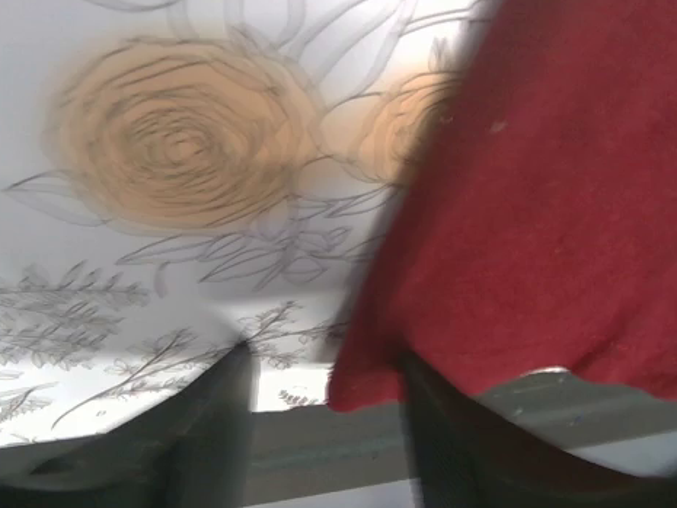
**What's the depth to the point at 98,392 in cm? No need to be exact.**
15

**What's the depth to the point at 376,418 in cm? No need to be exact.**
21

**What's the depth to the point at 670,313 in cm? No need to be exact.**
17

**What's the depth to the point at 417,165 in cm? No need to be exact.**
10

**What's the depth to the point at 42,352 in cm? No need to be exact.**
13

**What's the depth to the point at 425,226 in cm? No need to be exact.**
12

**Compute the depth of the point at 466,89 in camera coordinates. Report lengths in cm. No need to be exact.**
9

